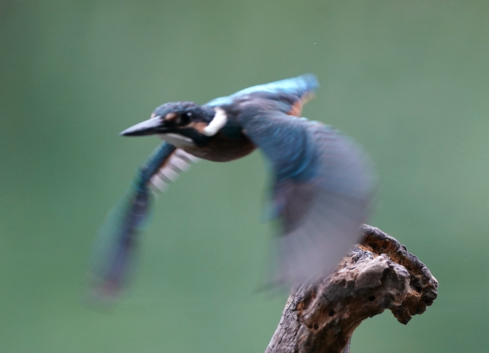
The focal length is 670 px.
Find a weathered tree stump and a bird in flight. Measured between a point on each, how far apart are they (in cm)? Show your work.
Weathered tree stump: pixel (354, 296), depth ~ 30.6 cm
Bird in flight: pixel (297, 191), depth ~ 29.2 cm
Difference in the image plane ~ 5.6 cm
Depth difference = 30.6 - 29.2 = 1.4 cm
Total distance = sqrt(difference in the image plane**2 + depth difference**2) = sqrt(5.6**2 + 1.4**2) = 5.8 cm
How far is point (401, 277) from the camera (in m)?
0.295
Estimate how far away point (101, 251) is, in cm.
36.9
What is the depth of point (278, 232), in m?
0.287
